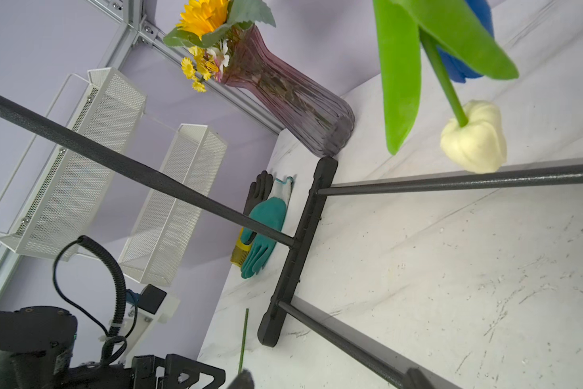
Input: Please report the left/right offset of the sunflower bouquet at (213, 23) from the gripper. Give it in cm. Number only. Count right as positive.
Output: -13.5
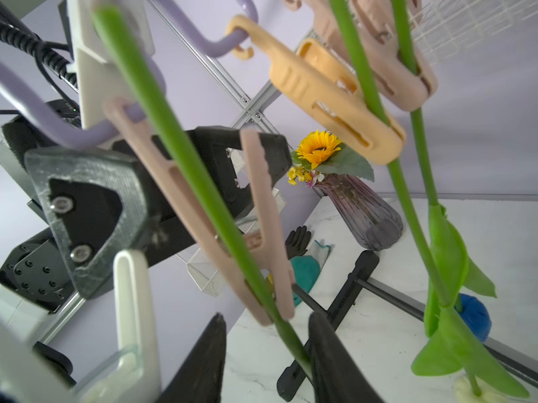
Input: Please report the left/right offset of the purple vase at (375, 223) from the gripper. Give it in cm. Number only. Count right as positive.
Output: +22.3
